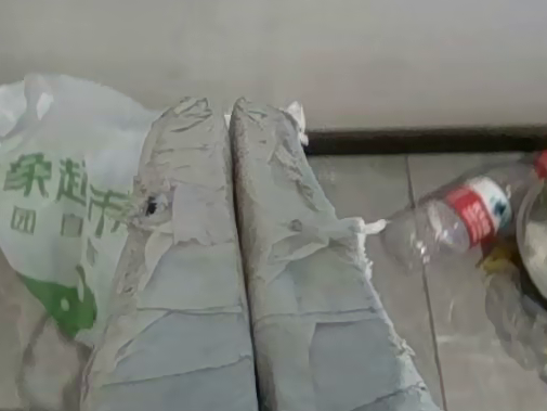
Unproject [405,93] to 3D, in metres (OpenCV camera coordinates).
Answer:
(0.136, -0.119, 0.766)

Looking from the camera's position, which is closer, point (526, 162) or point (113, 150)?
point (113, 150)

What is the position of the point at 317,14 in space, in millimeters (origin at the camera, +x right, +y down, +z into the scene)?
(38, -172, 635)

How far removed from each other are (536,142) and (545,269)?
19.2 cm

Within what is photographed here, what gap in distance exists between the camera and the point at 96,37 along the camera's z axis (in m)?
0.63

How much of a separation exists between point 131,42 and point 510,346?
49.8 cm

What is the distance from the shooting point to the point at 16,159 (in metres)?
0.57

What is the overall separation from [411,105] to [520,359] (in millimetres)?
285

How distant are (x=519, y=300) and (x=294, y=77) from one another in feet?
1.10

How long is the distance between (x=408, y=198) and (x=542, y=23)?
0.25 meters

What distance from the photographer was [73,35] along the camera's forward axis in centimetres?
62.8

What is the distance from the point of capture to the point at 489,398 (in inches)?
29.72

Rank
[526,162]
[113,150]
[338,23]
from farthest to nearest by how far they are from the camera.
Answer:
[526,162] > [338,23] > [113,150]

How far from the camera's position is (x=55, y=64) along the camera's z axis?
0.67m

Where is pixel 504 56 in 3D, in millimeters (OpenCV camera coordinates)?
(222, -146, 719)

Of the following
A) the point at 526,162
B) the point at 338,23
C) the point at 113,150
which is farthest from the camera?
the point at 526,162

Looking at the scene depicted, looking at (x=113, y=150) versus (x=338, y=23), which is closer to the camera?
(x=113, y=150)

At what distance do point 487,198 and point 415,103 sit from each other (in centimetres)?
12.5

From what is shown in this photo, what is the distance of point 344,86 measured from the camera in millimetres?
743

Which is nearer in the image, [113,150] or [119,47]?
[113,150]

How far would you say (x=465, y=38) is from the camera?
2.253ft

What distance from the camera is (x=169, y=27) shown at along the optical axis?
0.63m

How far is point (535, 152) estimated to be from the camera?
34.52 inches
